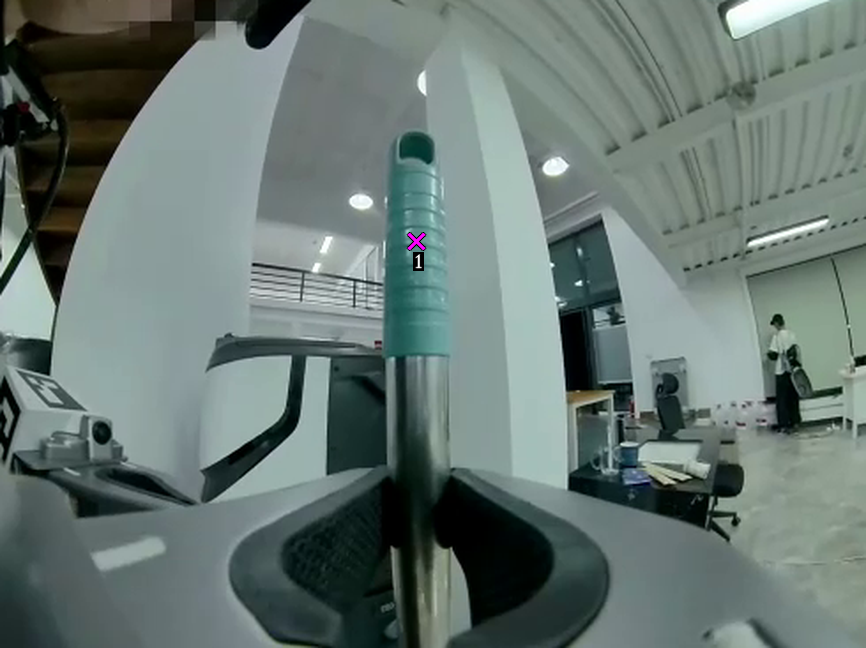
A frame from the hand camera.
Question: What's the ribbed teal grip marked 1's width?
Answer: 2.3cm

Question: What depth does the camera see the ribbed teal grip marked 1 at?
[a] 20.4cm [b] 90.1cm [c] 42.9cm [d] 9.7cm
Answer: d

